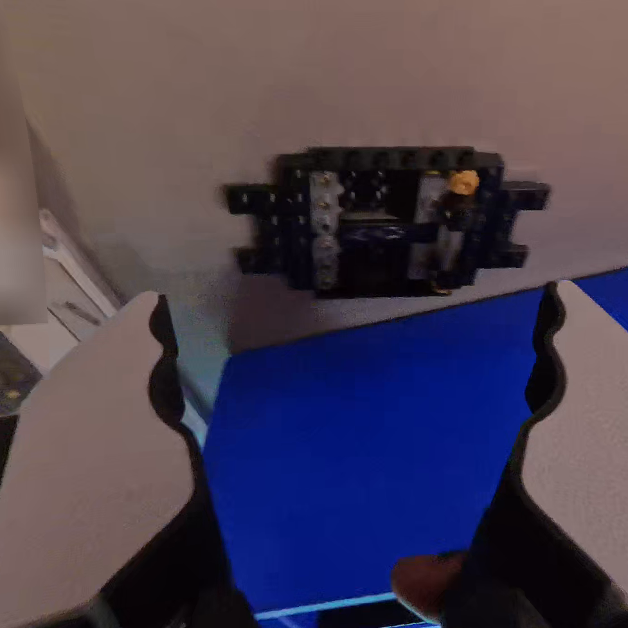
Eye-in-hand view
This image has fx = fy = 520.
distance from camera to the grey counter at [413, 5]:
12.2 cm
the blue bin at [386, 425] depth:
16.5 cm
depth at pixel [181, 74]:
13.5 cm
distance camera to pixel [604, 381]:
8.6 cm
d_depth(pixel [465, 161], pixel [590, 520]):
7.9 cm
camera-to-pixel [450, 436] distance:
15.3 cm
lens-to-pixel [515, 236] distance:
17.3 cm
